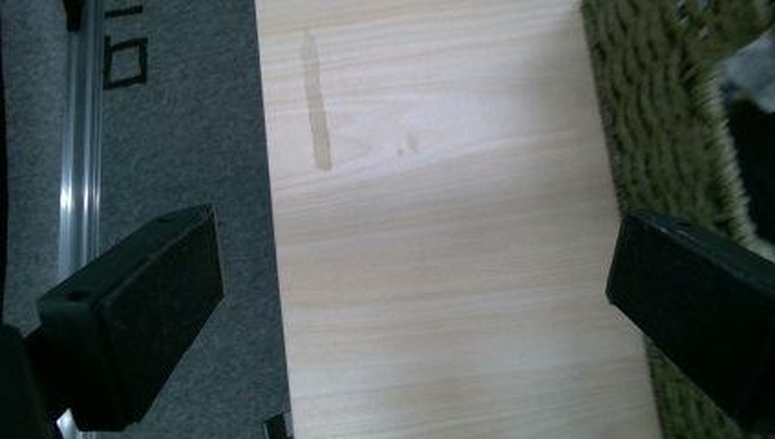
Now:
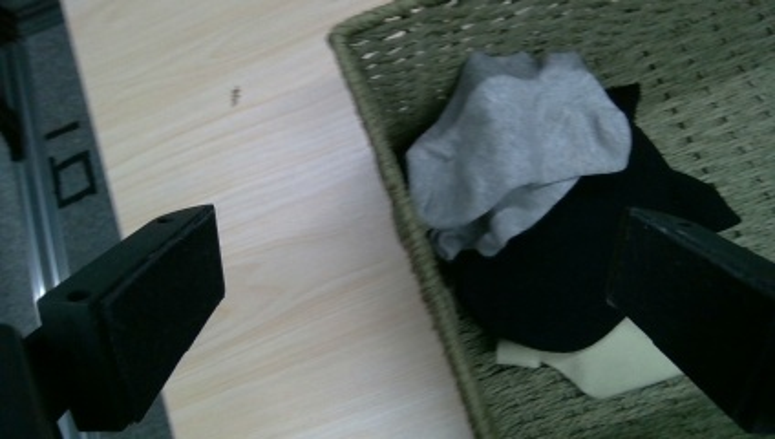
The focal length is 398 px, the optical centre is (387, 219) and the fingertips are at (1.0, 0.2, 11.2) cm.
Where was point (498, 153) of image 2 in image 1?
out of view
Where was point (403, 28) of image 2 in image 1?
out of view
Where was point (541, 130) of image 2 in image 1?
out of view
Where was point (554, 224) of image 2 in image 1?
out of view
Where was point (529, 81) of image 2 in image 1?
out of view
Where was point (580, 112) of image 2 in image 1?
out of view
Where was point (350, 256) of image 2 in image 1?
[528, 116]
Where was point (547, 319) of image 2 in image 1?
out of view
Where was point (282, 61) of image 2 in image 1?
out of view
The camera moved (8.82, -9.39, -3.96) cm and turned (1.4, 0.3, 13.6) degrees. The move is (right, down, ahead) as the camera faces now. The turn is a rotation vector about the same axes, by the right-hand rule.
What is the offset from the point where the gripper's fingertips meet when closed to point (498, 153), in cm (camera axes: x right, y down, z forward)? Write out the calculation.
Same point in image 1: out of view, so can't triangulate
Depth ≈ 17.8 cm
Right of the camera = (x − centre x) × depth ÷ focal length = (498 − 387) × 17.8 ÷ 398 = 5.0 cm
Down from the camera = (y − centre y) × depth ÷ focal length = (153 − 219) × 17.8 ÷ 398 = -3.0 cm
Offset = (right, down, depth) − fingertips = (5.0, -3.0, 17.8) − (1.0, 0.2, 11.2) = (4.0, -3.2, 6.6) cm
If I closed now, would that point be between the fingertips? no
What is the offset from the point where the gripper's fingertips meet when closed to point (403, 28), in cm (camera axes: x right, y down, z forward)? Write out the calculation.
Same point in image 1: out of view, so can't triangulate
Depth ≈ 16.7 cm
Right of the camera = (x − centre x) × depth ÷ focal length = (403 − 387) × 16.7 ÷ 398 = 0.7 cm
Down from the camera = (y − centre y) × depth ÷ focal length = (28 − 219) × 16.7 ÷ 398 = -8.0 cm
Offset = (right, down, depth) − fingertips = (0.7, -8.0, 16.7) − (1.0, 0.2, 11.2) = (-0.3, -8.2, 5.5) cm
If I closed now, would that point be between the fingertips? no
